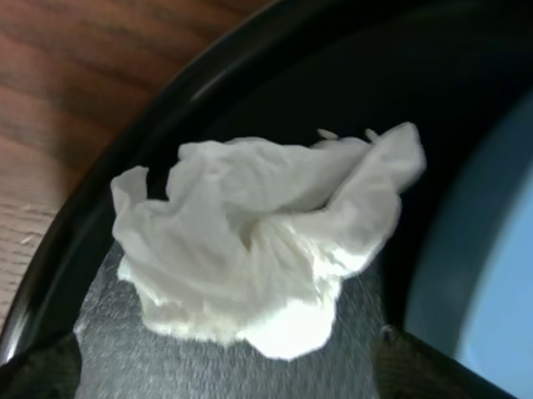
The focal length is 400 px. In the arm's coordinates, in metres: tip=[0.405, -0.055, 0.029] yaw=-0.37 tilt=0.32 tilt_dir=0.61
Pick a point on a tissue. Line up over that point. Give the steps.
Tissue: at (271, 224)
Where the gripper would land: (222, 343)
Error right in the image ~ 0.012 m
Error up in the image ~ 0.029 m
Image right, in the arm's axes = (cos(yaw), sin(yaw)) = (cos(-0.37), sin(-0.37)) = (0.932, -0.362)
Image up, in the arm's axes = (-sin(yaw), cos(yaw)) = (0.362, 0.932)
Move = error right * image right + error up * image up = 0.012 * (0.932, -0.362) + 0.029 * (0.362, 0.932) = (0.022, 0.023) m
Target = tip + move = (0.405, -0.055) + (0.022, 0.023) = (0.427, -0.032) m
Length of the move = sqrt(0.022**2 + 0.023**2) = 0.032 m
Lined up before moving (within 0.02 m)? 0.032 >= 0.02, so no
